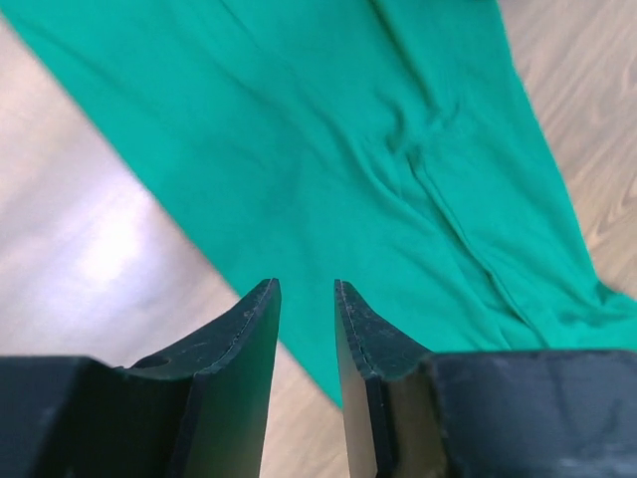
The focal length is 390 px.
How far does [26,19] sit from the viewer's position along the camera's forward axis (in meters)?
0.162

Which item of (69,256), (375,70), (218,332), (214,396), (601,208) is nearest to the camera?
(214,396)

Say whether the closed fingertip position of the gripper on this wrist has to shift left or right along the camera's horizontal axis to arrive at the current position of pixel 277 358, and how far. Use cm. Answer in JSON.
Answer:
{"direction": "left", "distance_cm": 2.0}

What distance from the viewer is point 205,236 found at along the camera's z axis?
199 millimetres

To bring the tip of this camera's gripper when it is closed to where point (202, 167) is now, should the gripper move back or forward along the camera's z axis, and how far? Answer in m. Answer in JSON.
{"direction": "forward", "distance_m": 0.042}

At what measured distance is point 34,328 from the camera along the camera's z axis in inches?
7.39

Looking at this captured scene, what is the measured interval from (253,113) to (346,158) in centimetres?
5.5

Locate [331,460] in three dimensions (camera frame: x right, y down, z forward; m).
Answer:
(0.007, 0.143, 0.256)

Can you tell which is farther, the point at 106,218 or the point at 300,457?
the point at 300,457

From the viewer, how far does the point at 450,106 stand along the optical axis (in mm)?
228

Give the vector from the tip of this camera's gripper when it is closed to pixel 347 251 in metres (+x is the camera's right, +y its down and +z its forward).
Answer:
(0.021, -0.012, 0.074)

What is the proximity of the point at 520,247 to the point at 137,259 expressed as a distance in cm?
23.8

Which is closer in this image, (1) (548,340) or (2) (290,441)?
(2) (290,441)

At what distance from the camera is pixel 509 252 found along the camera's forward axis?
10.30 inches

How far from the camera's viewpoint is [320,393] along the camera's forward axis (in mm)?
243

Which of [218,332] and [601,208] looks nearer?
[218,332]

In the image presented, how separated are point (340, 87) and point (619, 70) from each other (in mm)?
206

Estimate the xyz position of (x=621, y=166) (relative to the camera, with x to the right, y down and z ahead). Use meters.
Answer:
(0.221, -0.057, 0.283)

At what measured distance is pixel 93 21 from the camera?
16.8cm

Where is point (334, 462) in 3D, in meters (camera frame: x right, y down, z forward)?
(0.009, 0.144, 0.256)

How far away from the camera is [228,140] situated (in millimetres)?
193

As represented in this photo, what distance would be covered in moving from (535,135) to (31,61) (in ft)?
0.911

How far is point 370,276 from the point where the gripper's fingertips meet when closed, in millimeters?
89

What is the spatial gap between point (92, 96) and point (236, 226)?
87 millimetres

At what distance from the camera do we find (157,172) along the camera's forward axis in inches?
7.36

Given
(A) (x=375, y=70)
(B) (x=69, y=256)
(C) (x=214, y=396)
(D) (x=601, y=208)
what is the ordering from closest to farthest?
(C) (x=214, y=396)
(B) (x=69, y=256)
(A) (x=375, y=70)
(D) (x=601, y=208)

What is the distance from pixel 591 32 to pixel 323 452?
1.066ft
